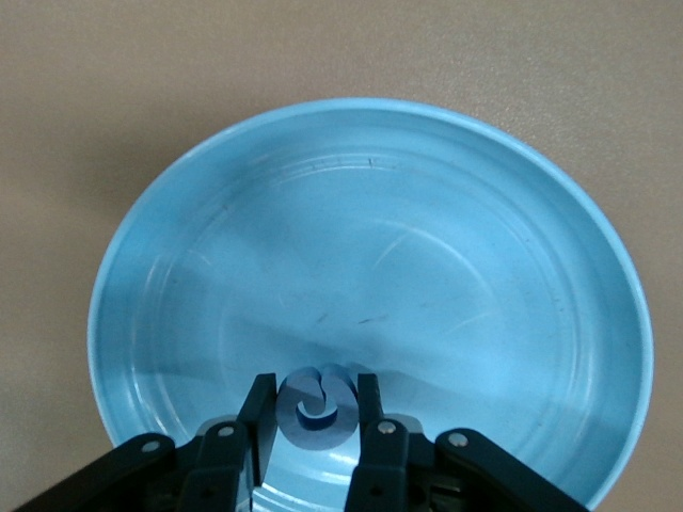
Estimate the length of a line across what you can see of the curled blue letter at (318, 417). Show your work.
True span ~ 2.9 cm
Edges: (312, 367), (322, 449)
Span in the image = sqrt((322 - 312)**2 + (449 - 367)**2) = 83 px
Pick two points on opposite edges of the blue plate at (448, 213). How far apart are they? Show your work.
True span ~ 18.0 cm
Edges: (106, 252), (650, 325)
Span in the image = sqrt((650 - 106)**2 + (325 - 252)**2) = 549 px
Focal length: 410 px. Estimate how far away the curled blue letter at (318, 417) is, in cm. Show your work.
Depth = focal length * true span / span in the image = 410 * 2.9 / 83 = 14.3 cm
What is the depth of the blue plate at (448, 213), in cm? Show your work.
Depth = focal length * true span / span in the image = 410 * 18.0 / 549 = 13.4 cm
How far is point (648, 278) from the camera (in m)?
0.153
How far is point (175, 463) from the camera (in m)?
0.108
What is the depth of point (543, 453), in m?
0.160
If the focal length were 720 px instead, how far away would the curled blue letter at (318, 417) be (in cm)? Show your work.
Depth = focal length * true span / span in the image = 720 * 2.9 / 83 = 25.2 cm
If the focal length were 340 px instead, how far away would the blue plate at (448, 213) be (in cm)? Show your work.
Depth = focal length * true span / span in the image = 340 * 18.0 / 549 = 11.1 cm
